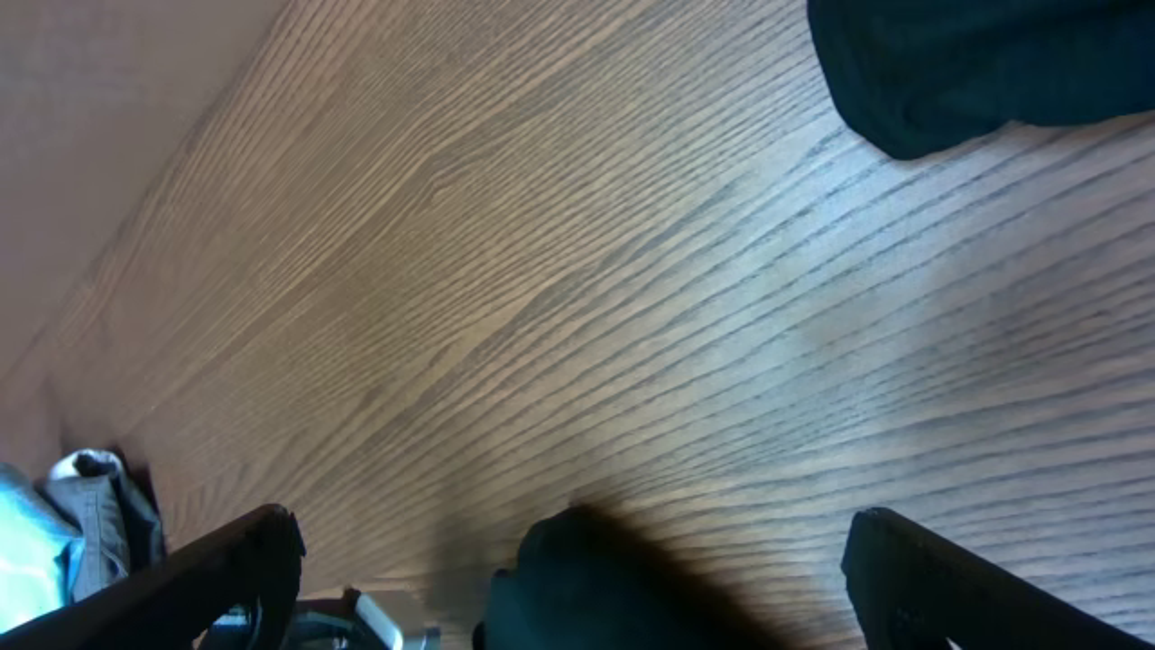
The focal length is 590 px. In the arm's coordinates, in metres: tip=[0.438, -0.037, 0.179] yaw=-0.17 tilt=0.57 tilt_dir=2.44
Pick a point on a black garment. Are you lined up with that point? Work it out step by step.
Black garment: at (941, 65)
Spot straight below the gripper: (781, 345)
Error right in the picture ≈ 0.050 m
Error up in the picture ≈ 0.104 m
Picture right, in the arm's axes = (cos(yaw), sin(yaw)) = (cos(-0.17), sin(-0.17)) = (0.986, -0.169)
Picture up, in the arm's axes = (-sin(yaw), cos(yaw)) = (0.169, 0.986)
Move = error right · picture right + error up · picture up = 0.050 · (0.986, -0.169) + 0.104 · (0.169, 0.986) = (0.067, 0.094) m
Target = tip + move = (0.438, -0.037) + (0.067, 0.094) = (0.505, 0.057) m
Length of the move = √(0.067² + 0.094²) = 0.115 m
Lined up (within 0.02 m)? 0.115 ≥ 0.02, so no
